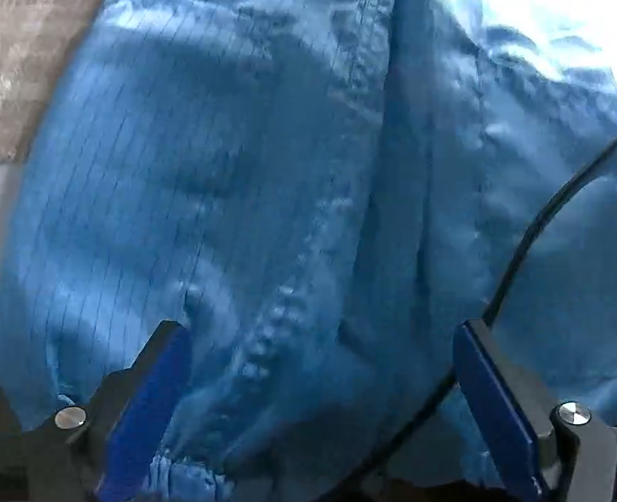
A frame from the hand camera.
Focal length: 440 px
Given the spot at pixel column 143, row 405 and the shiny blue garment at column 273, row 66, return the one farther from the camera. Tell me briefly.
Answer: Farther: the shiny blue garment at column 273, row 66
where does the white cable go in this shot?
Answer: The cable is black, not white, and it runs from the right edge down to the bottom of the frame.
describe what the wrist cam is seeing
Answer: Two gripper fingers with blue pads over a wrinkled, shiny blue cloth item with seams, with a black cable running across it.
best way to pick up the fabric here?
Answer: Pinch a raised fold, avoid snagging the cable.
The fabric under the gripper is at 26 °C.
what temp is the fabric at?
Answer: The fabric is at 26 °C.
